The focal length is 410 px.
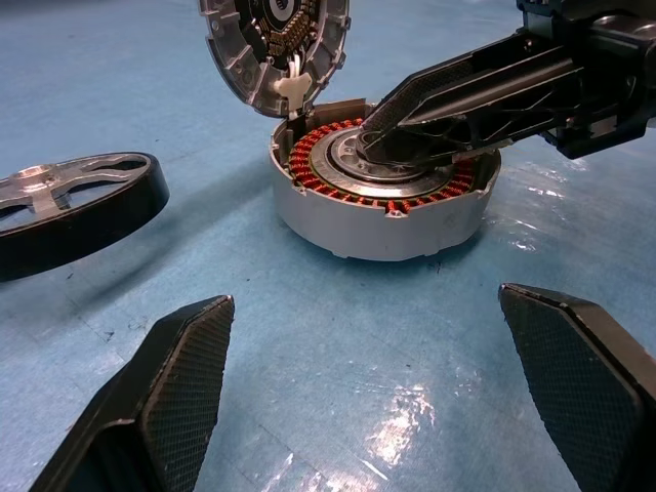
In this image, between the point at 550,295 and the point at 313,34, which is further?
the point at 313,34

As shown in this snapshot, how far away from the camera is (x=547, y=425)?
0.083m

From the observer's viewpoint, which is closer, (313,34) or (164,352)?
(164,352)

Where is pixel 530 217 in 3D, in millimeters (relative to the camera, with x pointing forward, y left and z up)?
(181, -91, 14)

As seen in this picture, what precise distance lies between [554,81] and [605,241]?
0.089m

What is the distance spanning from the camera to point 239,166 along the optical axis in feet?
0.675

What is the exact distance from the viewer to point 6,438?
100 millimetres

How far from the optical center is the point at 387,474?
0.101m

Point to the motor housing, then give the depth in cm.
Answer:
[379,231], 13.1 cm

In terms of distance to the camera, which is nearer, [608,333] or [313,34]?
[608,333]

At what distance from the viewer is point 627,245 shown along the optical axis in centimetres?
17.1

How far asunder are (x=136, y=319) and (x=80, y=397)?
0.089 ft

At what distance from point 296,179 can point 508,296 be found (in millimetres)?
83

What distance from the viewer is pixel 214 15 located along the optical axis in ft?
0.414

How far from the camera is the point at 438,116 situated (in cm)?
12.6

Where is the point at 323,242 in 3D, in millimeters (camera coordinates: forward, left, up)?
(143, 2, 2)

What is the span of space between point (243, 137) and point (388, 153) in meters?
0.113

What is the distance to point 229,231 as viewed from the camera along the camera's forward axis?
6.53 inches
